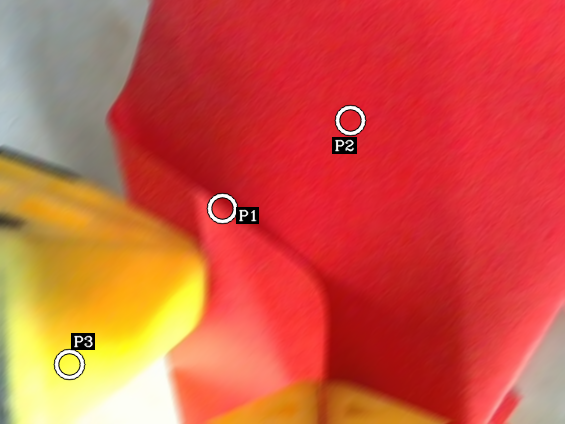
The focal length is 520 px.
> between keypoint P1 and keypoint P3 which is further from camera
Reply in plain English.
Keypoint P1 is the more distant one.
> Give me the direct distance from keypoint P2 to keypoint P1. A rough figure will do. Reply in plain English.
That's roughly 3cm.
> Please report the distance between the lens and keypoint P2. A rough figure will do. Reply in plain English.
The depth is 9cm.
